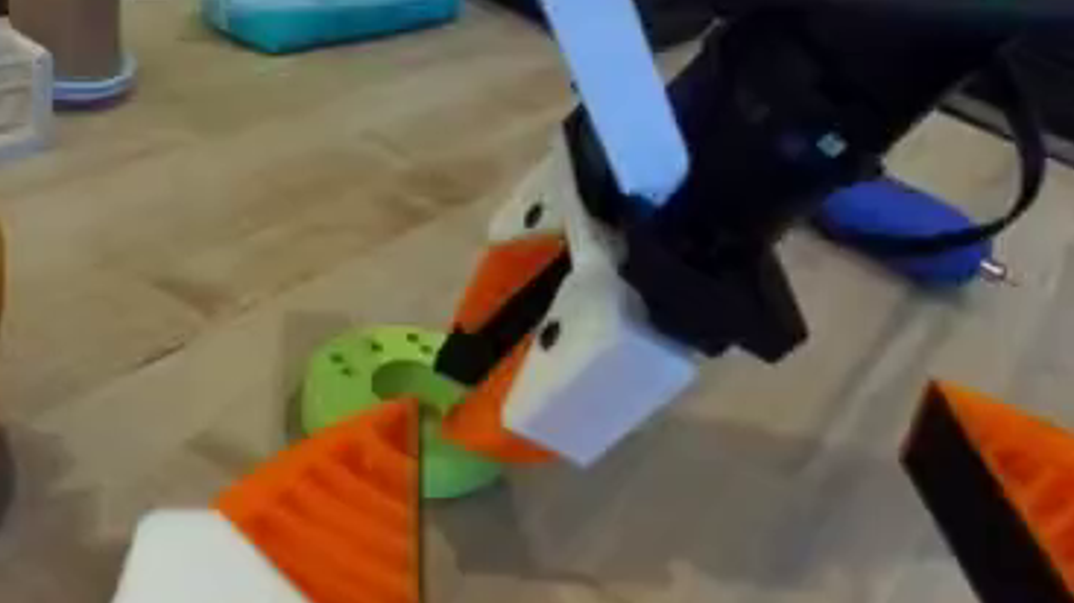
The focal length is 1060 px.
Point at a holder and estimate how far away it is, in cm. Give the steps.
Pixel: (62, 13)
Edges: (10, 11), (118, 11)
Size in pixels = 118 - 10 = 108 px
Real size ≈ 5.5 cm
Depth = focal length * real size / size in pixels = 1060 * 5.5 / 108 = 54.0 cm
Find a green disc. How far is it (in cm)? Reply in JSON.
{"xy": [370, 370], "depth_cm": 42.6}
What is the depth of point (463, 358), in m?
0.393
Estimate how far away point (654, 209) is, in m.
0.303
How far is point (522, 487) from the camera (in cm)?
42.0
